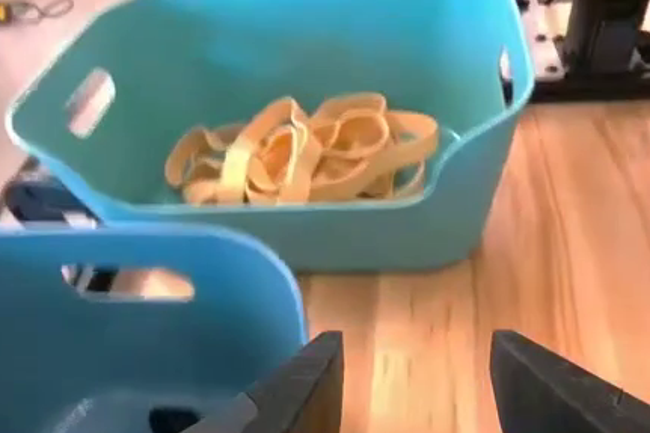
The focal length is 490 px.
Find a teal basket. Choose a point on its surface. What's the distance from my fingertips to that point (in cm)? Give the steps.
Where the fingertips would meet: at (424, 355), depth ≈ 11.0 cm
Teal basket: at (202, 55), depth ≈ 37.6 cm
Ahead = object depth - fingertip depth = 37.6 - 11.0 = 26.6 cm
Right of the fingertips ≈ -14.6 cm
Down from the fingertips ≈ -18.5 cm
Distance = √(ahead² + right² + down²) = √(26.6² + (-14.6)² + (-18.5)²) = 35.5 cm
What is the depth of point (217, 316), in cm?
22.0
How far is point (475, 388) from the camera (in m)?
0.264
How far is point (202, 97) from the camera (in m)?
0.394
